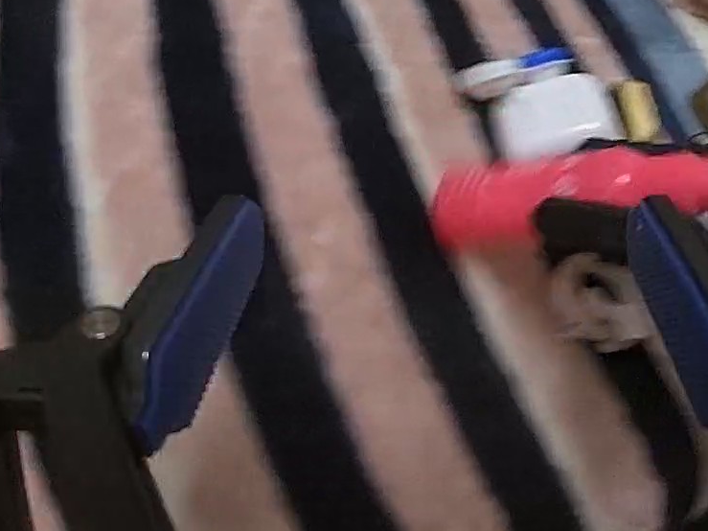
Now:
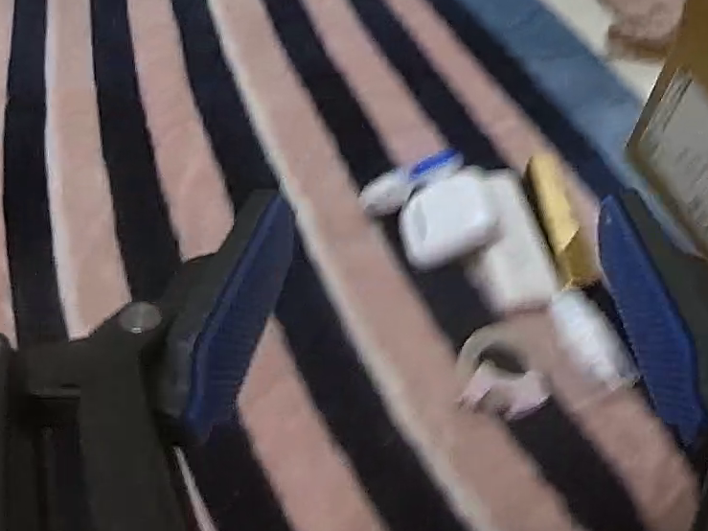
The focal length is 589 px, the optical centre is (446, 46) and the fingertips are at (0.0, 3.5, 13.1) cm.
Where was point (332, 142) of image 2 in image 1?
[424, 10]
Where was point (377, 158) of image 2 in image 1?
[468, 41]
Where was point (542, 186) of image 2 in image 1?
[633, 111]
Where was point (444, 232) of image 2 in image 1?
[556, 129]
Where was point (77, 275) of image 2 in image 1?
[91, 107]
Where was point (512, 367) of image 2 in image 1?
[609, 298]
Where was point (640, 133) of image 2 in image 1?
out of view
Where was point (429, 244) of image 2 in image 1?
[538, 139]
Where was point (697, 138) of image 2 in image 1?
out of view
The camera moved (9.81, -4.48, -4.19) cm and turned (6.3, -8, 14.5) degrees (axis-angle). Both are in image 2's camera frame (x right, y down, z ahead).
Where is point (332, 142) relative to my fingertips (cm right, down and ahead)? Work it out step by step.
Match in image 1: (424, 10)
Lens distortion: small
With the camera's turn undone = (424, 10) rotated by (-6.3, 8, -14.5) degrees = (505, 71)
Disparity in x = 505 - 332 = 173 px
Pixels from centre = 505 - 446 = 59 px
Depth = (focal length * move right - pixels from centre * move ahead) / disparity = (589 * 9.81 - 59 * (-4.19)) / 173 = (5778.09 - (-247.21)) / 173 = 6025.3 / 173 = 34.8 cm
Right of the camera ≈ -6.9 cm
Down from the camera ≈ 5.8 cm
Offset = (right, down, depth) - fingertips = (-6.9, 5.8, 34.8) - (0.0, 3.5, 13.1) = (-6.9, 2.3, 21.7) cm
Is that point where the fingertips would close? no
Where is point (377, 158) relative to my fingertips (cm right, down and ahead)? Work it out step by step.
Match in image 1: (468, 41)
Lens distortion: small
With the camera's turn undone = (468, 41) rotated by (-6.3, 8, -14.5) degrees = (557, 90)
Disparity in x = 557 - 377 = 180 px
Pixels from centre = 557 - 446 = 111 px
Depth = (focal length * move right - pixels from centre * move ahead) / disparity = (589 * 9.81 - 111 * (-4.19)) / 180 = (5778.09 - (-465.09)) / 180 = 6243.18 / 180 = 34.7 cm
Right of the camera = (x - centre x) * depth / focal length = (377 - 446) * 34.7 / 589 = -4.1 cm
Down from the camera = (y - centre y) * depth / focal length = (158 - 46) * 34.7 / 589 = 6.6 cm
Offset = (right, down, depth) - fingertips = (-4.1, 6.6, 34.7) - (0.0, 3.5, 13.1) = (-4.1, 3.1, 21.6) cm
Is that point where the fingertips would close? no
